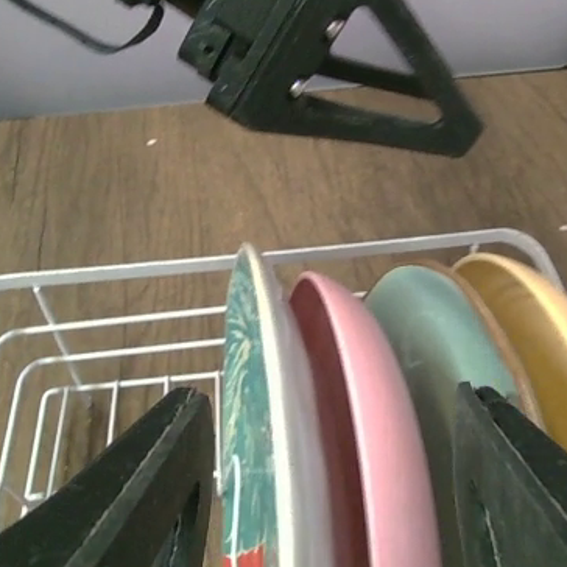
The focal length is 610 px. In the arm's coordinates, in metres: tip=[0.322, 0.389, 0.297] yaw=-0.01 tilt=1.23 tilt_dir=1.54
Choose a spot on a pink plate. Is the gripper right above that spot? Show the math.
Pink plate: pixel (385, 535)
Spot straight below the gripper: (311, 545)
Error right in the picture ≈ 0.019 m
Error up in the picture ≈ 0.006 m
Picture right, in the arm's axes = (cos(yaw), sin(yaw)) = (cos(-0.01), sin(-0.01)) = (1.000, -0.010)
Picture up, in the arm's axes = (-sin(yaw), cos(yaw)) = (0.010, 1.000)
Move = error right × picture right + error up × picture up = 0.019 × (1.000, -0.010) + 0.006 × (0.010, 1.000) = (0.019, 0.006) m
Target = tip + move = (0.322, 0.389) + (0.019, 0.006) = (0.341, 0.395) m
Length of the move = √(0.019² + 0.006²) = 0.01992 m
Lined up (within 0.02 m)? 0.01992 < 0.02, so yes
